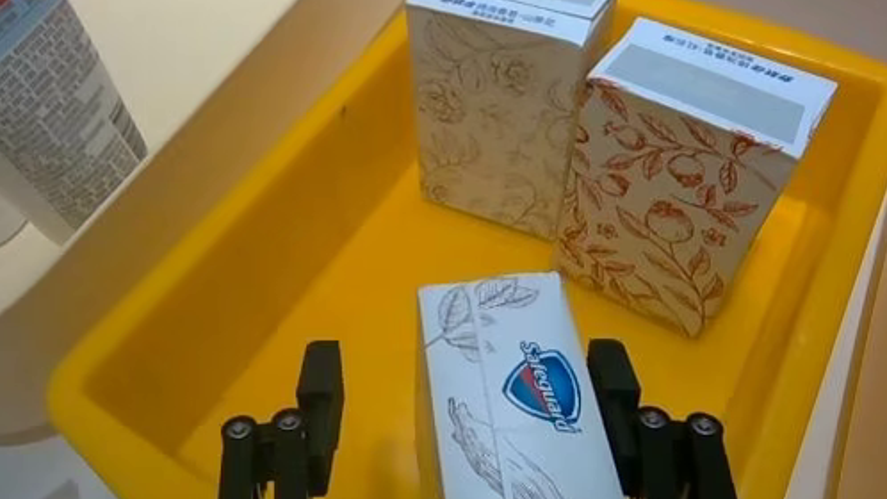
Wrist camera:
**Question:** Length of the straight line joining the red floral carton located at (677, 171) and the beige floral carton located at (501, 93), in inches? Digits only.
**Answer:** 2.6

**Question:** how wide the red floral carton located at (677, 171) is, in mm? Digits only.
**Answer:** 61

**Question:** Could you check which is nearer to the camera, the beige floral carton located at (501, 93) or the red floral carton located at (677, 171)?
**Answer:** red floral carton

